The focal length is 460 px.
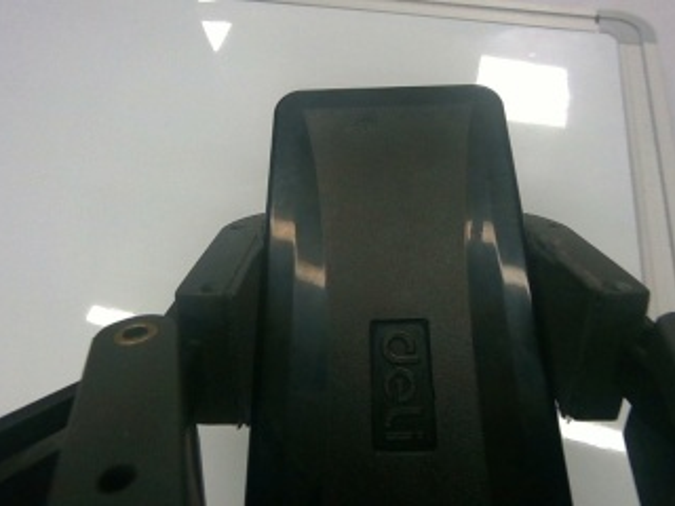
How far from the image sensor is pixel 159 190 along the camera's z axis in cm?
17.9

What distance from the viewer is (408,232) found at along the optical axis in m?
0.083

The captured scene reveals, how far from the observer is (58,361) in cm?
14.6

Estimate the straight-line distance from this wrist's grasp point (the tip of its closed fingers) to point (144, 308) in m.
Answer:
0.089

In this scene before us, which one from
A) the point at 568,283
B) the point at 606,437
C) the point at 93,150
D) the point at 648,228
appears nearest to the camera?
the point at 568,283

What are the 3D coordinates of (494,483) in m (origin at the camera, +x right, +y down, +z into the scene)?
(0.023, 0.034, 0.066)

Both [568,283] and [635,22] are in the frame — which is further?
[635,22]

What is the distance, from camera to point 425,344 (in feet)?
0.246

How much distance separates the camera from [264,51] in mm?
219

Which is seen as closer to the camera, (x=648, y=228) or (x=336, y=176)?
(x=336, y=176)

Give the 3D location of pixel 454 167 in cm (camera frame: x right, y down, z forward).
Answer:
(2.3, -1.7, 8.8)

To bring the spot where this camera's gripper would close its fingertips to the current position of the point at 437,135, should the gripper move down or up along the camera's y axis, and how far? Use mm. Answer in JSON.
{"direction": "up", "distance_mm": 32}

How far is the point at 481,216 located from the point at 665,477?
48mm

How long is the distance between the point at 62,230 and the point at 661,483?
0.613 ft

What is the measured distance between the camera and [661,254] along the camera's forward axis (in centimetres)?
15.1

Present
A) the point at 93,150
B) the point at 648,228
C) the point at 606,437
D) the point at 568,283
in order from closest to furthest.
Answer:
the point at 568,283
the point at 606,437
the point at 648,228
the point at 93,150

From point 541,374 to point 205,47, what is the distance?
0.214 meters

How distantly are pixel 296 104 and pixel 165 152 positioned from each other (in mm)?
110

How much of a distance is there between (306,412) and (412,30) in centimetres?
20.6

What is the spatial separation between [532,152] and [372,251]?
127mm

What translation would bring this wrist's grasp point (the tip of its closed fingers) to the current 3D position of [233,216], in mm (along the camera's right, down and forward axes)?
(-52, -22, 59)

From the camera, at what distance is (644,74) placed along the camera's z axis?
199mm

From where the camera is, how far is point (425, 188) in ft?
0.284

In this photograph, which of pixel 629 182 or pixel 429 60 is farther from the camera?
pixel 429 60

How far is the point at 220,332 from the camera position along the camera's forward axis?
7.1 centimetres

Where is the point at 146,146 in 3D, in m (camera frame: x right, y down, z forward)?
(-0.078, -0.044, 0.191)

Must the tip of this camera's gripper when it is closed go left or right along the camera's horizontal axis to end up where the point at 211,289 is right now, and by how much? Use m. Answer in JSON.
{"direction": "left", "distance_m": 0.033}
